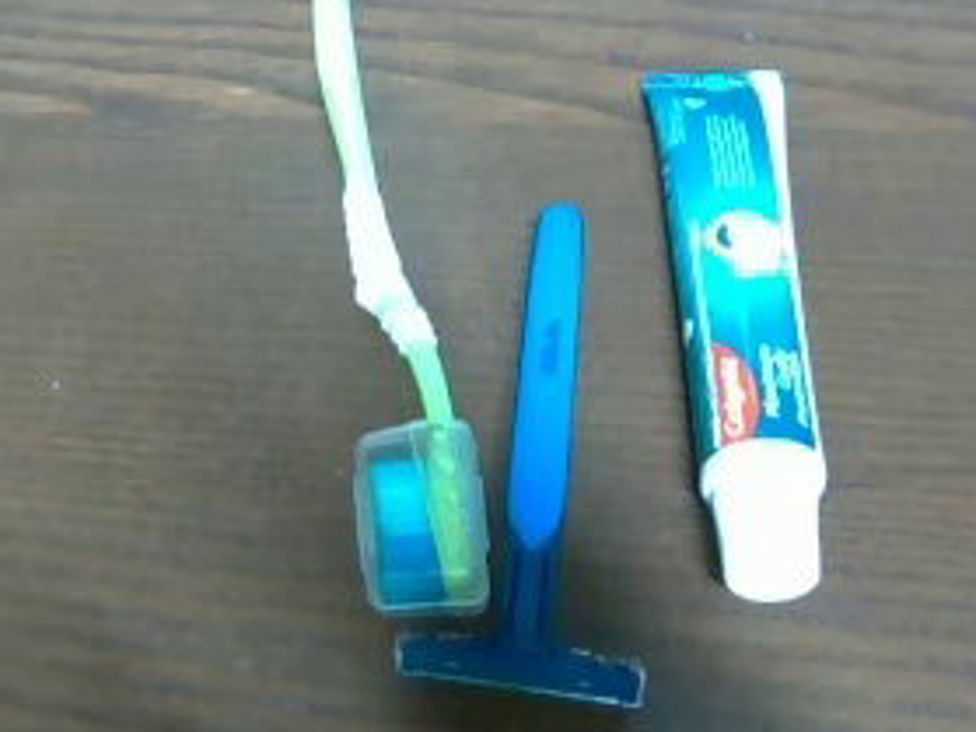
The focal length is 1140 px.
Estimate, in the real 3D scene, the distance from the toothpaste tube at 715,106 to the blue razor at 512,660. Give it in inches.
5.5 inches.
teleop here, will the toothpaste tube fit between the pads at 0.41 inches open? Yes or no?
No.
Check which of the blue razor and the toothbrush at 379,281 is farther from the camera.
The toothbrush.
